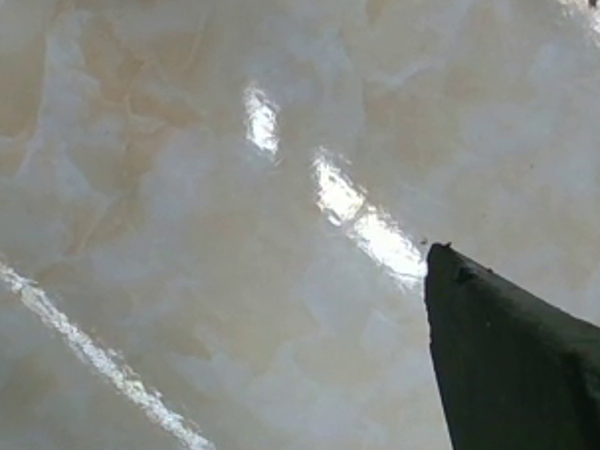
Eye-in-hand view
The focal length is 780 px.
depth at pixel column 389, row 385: 26.9 cm.
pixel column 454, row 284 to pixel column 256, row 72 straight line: 12.5 cm.
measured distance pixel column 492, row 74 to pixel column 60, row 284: 15.3 cm.
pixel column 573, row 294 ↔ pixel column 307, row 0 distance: 13.0 cm.
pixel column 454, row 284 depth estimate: 13.6 cm.
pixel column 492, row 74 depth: 25.0 cm.
